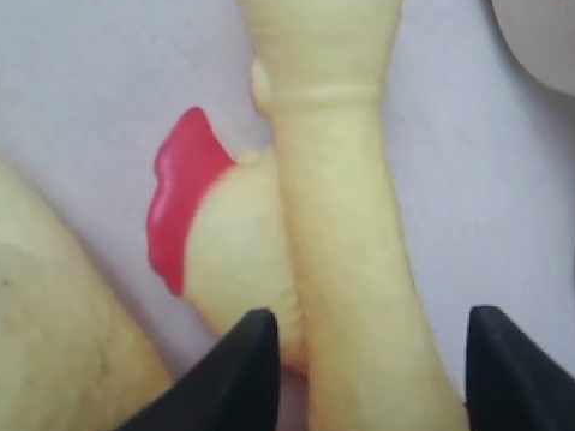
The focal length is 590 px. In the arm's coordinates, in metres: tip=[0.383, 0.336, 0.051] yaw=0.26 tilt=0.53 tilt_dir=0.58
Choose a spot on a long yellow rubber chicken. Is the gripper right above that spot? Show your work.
Long yellow rubber chicken: pixel (292, 228)
Going straight down, the gripper lands at: (353, 334)
Gap right in the picture ≈ -0.006 m
Gap up in the picture ≈ 0.020 m
Picture right, in the arm's axes = (cos(yaw), sin(yaw)) = (cos(0.26), sin(0.26)) = (0.966, 0.257)
Picture up, in the arm's axes = (-sin(yaw), cos(yaw)) = (-0.257, 0.966)
Move = gap right * picture right + gap up * picture up = -0.006 * (0.966, 0.257) + 0.020 * (-0.257, 0.966) = (-0.011, 0.018) m
New position = tip + move = (0.383, 0.336) + (-0.011, 0.018) = (0.372, 0.354) m
Distance to move = sqrt((-0.011)^2 + 0.018^2) = 0.021 m
Lined up (within 0.02 m)? 0.021 >= 0.02, so no
